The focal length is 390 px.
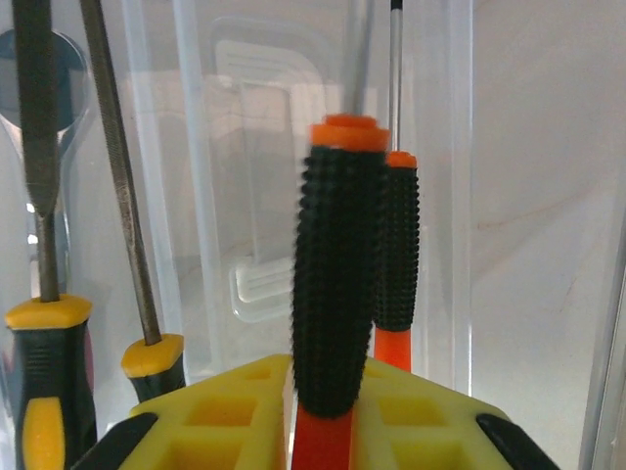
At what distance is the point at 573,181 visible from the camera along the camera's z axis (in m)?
0.229

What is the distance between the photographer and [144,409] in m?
0.065

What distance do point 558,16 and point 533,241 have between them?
0.127 m

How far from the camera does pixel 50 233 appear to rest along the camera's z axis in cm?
9.3

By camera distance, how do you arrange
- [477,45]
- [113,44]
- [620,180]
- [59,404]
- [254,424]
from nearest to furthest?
1. [254,424]
2. [59,404]
3. [113,44]
4. [477,45]
5. [620,180]

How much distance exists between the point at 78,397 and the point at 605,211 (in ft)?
0.934

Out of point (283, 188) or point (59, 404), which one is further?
point (283, 188)

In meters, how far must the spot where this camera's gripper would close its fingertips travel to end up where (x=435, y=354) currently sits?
0.166

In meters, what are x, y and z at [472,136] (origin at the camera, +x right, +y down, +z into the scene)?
(0.092, -0.056, 0.217)

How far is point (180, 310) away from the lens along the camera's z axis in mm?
212

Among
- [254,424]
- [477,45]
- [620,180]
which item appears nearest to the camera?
[254,424]

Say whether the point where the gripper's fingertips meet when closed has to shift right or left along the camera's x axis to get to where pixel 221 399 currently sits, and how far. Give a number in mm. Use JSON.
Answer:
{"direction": "left", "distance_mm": 18}

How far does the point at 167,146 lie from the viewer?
0.197 metres

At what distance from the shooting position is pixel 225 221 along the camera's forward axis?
20.7 cm

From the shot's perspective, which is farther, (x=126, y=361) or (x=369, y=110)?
(x=369, y=110)

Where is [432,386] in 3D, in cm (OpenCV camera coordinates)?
(2.3, 2.9, 7.3)

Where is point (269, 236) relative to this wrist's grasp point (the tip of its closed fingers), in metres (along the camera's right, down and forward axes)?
(-0.024, -0.033, 0.117)

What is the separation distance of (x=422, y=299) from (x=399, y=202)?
0.147 meters

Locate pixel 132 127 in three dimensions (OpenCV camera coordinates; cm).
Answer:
(-9.0, -5.4, 19.3)

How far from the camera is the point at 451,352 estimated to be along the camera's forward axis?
0.779 ft

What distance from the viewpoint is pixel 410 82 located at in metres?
0.207

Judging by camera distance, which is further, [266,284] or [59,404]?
[266,284]

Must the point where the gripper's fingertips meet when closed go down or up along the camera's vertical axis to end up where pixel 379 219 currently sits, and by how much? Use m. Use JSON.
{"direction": "up", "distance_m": 0.036}

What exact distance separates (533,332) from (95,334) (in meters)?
0.261

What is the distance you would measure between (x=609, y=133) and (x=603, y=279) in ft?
0.300

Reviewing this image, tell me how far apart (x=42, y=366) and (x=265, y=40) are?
0.561 feet

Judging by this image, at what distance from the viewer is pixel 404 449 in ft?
0.189
